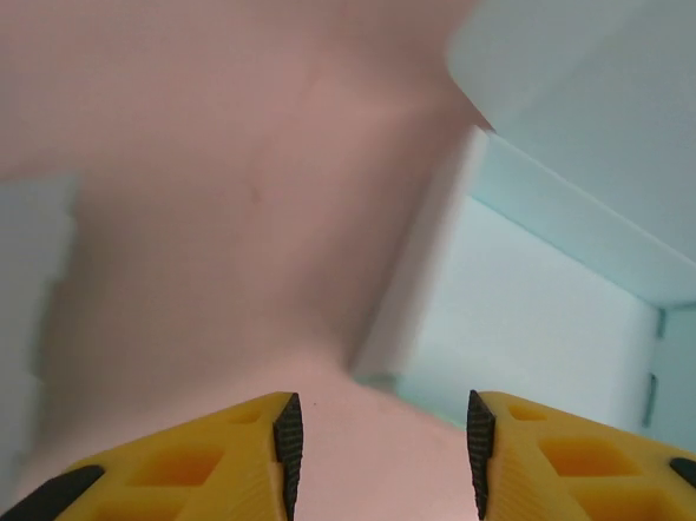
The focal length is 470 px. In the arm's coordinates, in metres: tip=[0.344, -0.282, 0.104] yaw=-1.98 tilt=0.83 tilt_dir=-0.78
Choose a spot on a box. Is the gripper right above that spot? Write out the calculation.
Box: at (537, 302)
Going straight down, the gripper lands at: (299, 404)
Error right in the image ≈ 0.111 m
Error up in the image ≈ 0.044 m
Image right, in the arm's axes = (cos(yaw), sin(yaw)) = (cos(-1.98), sin(-1.98)) = (-0.398, -0.917)
Image up, in the arm's axes = (-sin(yaw), cos(yaw)) = (0.917, -0.398)
Move = error right · image right + error up · image up = 0.111 · (-0.398, -0.917) + 0.044 · (0.917, -0.398) = (-0.004, -0.119) m
New position = tip + move = (0.344, -0.282) + (-0.004, -0.119) = (0.340, -0.401) m
Distance to move = √((-0.004)² + (-0.119)²) = 0.119 m
Lined up (within 0.02 m)? 0.119 ≥ 0.02, so no
